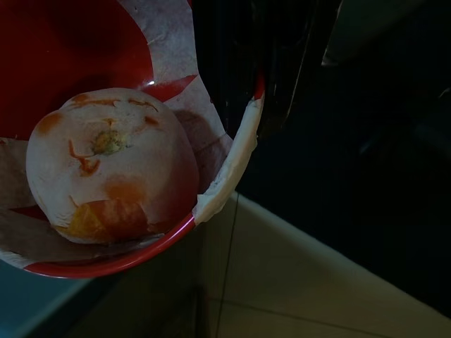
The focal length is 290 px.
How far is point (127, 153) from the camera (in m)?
0.094
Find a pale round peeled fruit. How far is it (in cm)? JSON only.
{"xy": [112, 165], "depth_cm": 9.2}
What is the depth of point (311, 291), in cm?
85.2
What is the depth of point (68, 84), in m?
0.145
